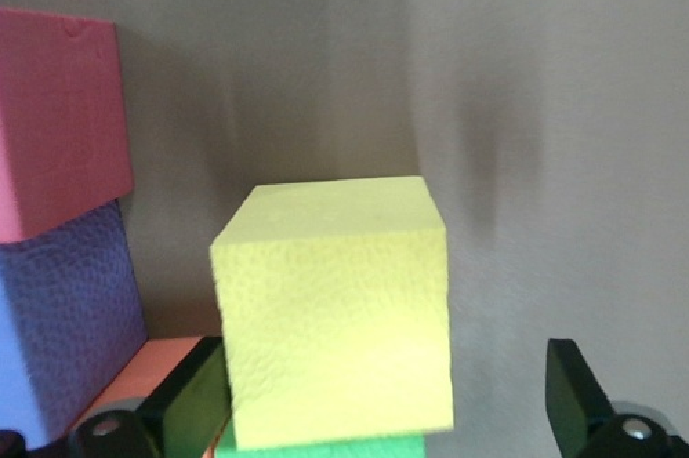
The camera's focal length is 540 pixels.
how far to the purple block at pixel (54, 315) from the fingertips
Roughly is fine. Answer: 4 in
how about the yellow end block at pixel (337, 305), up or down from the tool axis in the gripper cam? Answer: Up
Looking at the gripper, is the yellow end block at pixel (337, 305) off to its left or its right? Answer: Left
